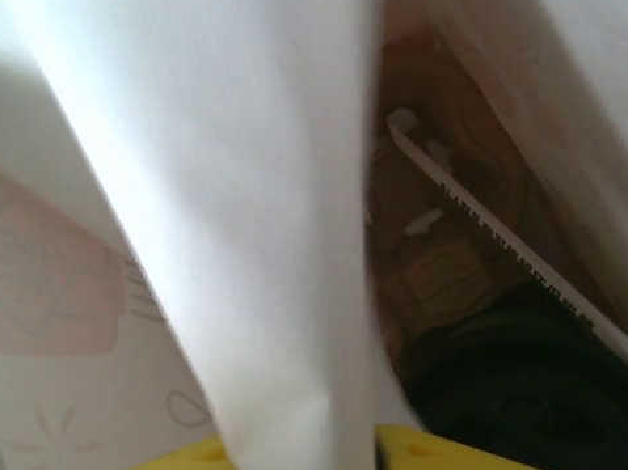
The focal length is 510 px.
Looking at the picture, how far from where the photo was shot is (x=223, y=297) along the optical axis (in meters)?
0.064

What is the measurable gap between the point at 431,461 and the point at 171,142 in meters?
0.057

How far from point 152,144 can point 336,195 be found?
0.024m

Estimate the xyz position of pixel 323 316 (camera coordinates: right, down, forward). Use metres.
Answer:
(0.001, 0.010, 0.065)

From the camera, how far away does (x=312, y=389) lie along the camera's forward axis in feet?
0.213

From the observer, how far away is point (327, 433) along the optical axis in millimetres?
65

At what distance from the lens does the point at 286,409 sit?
0.066 m

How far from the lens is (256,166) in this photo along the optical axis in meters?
0.063

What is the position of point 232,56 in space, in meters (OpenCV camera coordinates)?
(-0.010, -0.022, 0.064)

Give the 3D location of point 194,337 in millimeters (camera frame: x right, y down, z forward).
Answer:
(-16, 13, 66)

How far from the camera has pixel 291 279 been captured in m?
0.064

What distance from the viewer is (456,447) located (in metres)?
0.078

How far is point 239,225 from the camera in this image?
63 mm

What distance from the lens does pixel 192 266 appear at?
2.51 inches
